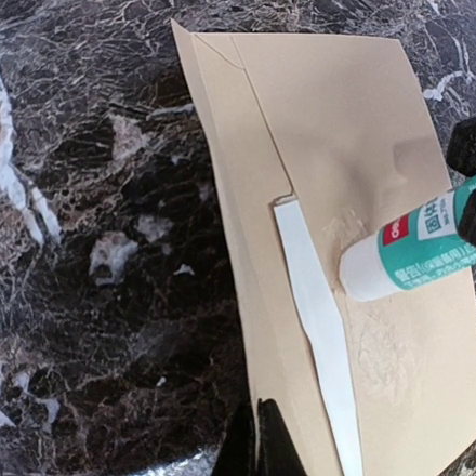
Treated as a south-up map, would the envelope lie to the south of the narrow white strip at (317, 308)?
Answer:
yes
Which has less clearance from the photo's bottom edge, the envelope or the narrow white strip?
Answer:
the narrow white strip
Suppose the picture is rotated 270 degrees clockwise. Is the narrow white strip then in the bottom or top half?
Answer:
top
